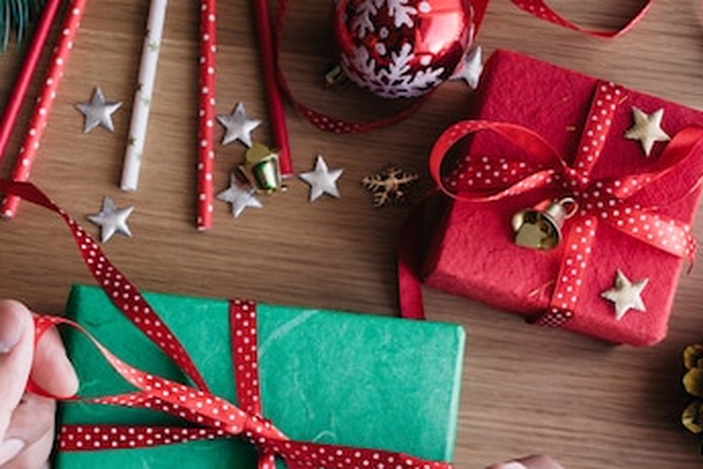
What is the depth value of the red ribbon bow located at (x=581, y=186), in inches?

Along the camera's viewing axis, the red ribbon bow located at (x=581, y=186) is 22.1 inches out.

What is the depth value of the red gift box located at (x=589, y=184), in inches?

Along the camera's viewing axis, the red gift box located at (x=589, y=184) is 22.1 inches out.

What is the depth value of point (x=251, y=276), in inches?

Along the camera's viewing axis, point (x=251, y=276) is 23.5 inches out.

